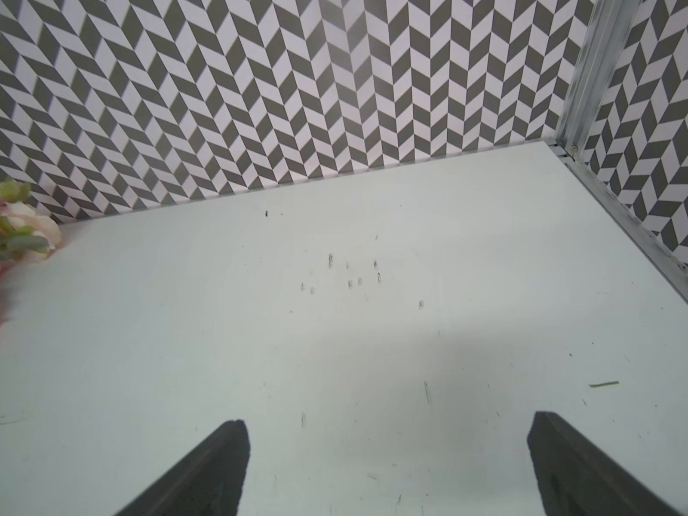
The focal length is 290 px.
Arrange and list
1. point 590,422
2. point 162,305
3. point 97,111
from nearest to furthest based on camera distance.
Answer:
1. point 590,422
2. point 162,305
3. point 97,111

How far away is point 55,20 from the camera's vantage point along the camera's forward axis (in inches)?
13.46

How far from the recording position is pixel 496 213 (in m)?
0.34

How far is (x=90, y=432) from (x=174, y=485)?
0.26m

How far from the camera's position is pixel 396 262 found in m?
0.32

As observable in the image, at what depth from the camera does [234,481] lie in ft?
0.28

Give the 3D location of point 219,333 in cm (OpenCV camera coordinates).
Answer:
(-12.2, 6.9, 29.0)

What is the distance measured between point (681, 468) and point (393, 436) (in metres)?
0.17

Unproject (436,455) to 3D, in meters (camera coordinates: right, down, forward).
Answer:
(0.062, 0.124, 0.190)

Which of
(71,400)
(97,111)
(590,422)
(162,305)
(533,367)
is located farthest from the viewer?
(97,111)

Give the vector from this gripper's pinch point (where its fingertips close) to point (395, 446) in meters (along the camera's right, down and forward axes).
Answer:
(0.027, 0.070, 0.105)

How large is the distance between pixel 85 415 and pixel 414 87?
490 mm

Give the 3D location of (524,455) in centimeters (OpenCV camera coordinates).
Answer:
(11.8, 12.0, 18.2)

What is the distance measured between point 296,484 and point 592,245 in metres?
0.35

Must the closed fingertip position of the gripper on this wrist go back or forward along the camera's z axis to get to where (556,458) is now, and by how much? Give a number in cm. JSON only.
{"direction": "back", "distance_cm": 1.9}

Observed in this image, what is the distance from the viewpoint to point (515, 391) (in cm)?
21.0

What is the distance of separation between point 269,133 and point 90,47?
0.21 m

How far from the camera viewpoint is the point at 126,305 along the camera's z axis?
333 mm

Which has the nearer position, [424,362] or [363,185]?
[424,362]

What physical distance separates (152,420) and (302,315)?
0.14 metres

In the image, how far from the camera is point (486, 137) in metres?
0.45

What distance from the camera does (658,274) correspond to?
26.2 cm

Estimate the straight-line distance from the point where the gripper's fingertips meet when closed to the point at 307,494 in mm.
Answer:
138

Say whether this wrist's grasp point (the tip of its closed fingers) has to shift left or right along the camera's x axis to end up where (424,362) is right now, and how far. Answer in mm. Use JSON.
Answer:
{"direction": "right", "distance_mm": 58}

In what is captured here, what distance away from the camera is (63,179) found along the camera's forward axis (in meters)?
0.47

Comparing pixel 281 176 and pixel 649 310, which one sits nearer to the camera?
pixel 649 310

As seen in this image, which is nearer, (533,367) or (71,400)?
(533,367)
